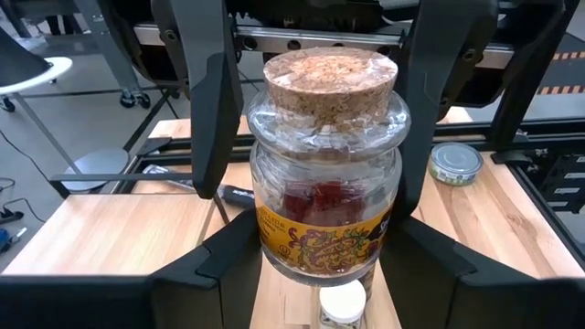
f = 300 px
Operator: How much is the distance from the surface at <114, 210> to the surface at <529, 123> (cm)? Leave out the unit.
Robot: 76.8
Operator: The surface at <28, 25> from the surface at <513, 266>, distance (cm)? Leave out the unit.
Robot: 421.5
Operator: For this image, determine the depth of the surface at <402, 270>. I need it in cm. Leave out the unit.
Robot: 8.1
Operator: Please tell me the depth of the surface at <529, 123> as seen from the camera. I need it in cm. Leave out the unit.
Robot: 61.3
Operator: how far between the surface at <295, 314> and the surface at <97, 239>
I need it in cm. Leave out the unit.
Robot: 25.4
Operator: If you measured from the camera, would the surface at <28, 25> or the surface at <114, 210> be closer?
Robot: surface at <114, 210>
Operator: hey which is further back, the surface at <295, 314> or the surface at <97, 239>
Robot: surface at <295, 314>
